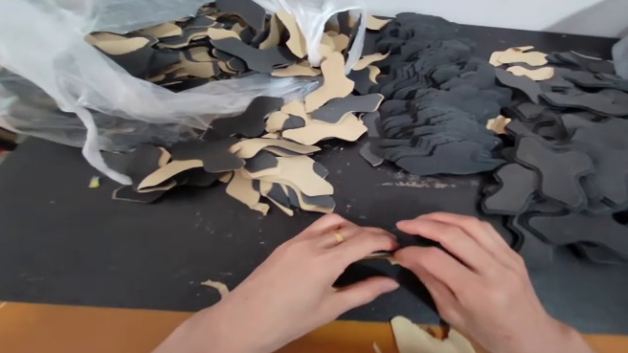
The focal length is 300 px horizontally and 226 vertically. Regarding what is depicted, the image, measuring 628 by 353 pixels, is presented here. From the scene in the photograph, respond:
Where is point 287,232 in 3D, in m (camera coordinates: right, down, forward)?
(-0.022, 0.068, 0.326)

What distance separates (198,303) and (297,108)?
0.822ft

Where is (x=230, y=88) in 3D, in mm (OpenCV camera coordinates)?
(-88, -126, 327)

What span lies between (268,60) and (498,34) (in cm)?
39.0

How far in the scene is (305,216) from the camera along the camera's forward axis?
329 mm

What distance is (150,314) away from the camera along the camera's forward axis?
0.288 m

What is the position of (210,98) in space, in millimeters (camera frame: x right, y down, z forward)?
(-103, -105, 314)

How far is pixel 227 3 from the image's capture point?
330 millimetres

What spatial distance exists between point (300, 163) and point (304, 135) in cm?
3.9

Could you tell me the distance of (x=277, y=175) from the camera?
0.311m

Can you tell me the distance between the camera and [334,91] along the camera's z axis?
1.073 feet

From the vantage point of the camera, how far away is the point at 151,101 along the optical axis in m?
0.277

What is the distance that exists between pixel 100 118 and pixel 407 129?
29.9 centimetres

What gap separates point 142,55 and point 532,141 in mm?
389

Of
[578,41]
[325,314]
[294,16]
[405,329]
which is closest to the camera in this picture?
[325,314]

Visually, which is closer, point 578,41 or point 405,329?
point 405,329

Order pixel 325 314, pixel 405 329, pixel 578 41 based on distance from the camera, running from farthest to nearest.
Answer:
pixel 578 41, pixel 405 329, pixel 325 314

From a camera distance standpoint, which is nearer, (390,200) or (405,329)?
(405,329)

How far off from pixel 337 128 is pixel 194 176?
6.19 inches

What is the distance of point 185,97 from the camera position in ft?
0.966

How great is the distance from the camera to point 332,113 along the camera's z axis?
34.1 cm

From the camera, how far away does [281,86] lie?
0.362m
